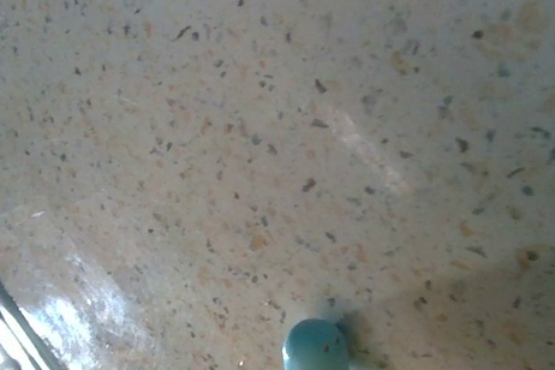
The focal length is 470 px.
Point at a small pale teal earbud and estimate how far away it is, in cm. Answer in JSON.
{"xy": [315, 350], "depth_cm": 10.8}
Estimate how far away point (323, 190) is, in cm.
10.4
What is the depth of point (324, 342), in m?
0.109
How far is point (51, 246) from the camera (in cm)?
19.4
